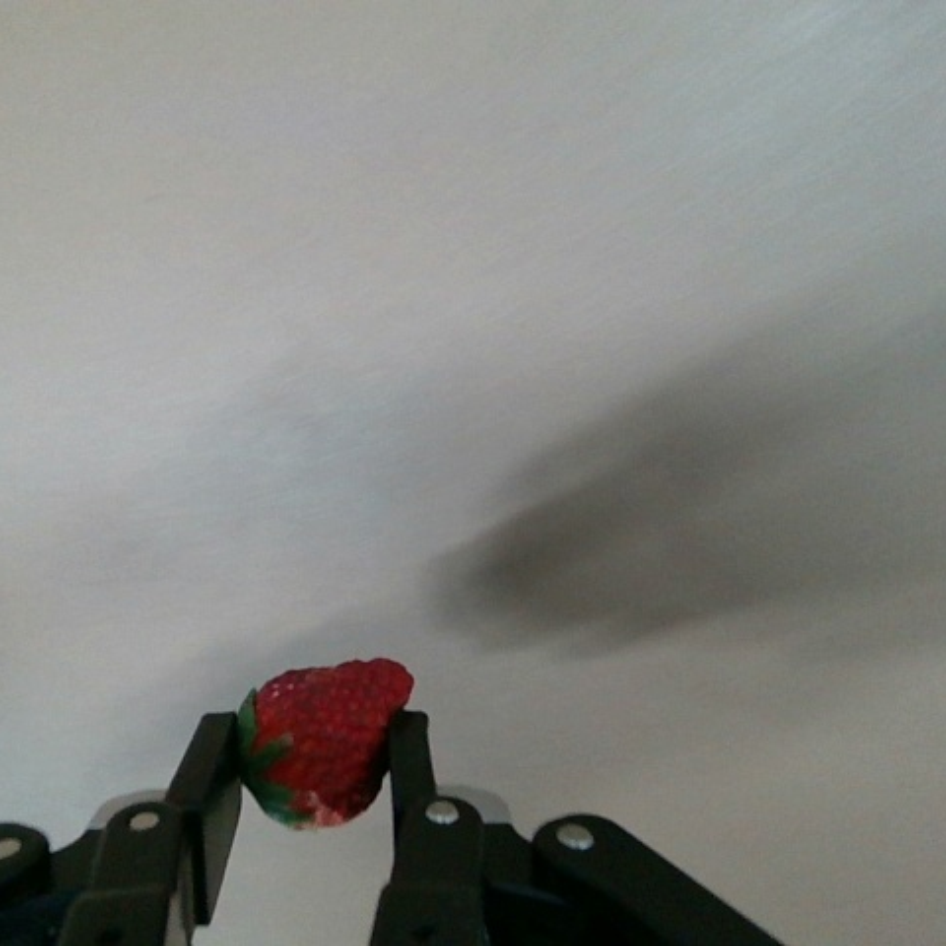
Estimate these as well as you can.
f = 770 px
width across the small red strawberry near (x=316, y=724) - 0.028 metres.
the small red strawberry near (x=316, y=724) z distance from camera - 0.148 metres.
